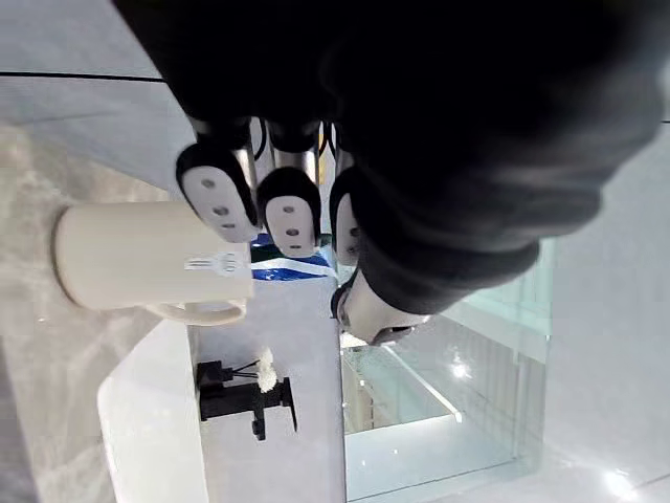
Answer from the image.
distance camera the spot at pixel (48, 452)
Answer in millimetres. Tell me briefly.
Seen from the camera, the spot at pixel (48, 452) lies at a depth of 162 millimetres.
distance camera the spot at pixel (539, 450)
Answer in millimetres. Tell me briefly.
Seen from the camera, the spot at pixel (539, 450) lies at a depth of 1034 millimetres.
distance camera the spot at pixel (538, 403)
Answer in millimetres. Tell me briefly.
Seen from the camera, the spot at pixel (538, 403) lies at a depth of 1017 millimetres.
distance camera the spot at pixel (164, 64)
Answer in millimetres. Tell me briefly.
Seen from the camera, the spot at pixel (164, 64) lies at a depth of 60 millimetres.
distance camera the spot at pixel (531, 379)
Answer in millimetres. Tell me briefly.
Seen from the camera, the spot at pixel (531, 379) lies at a depth of 999 millimetres.
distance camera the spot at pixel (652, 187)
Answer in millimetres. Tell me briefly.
Seen from the camera, the spot at pixel (652, 187) lies at a depth of 947 millimetres.
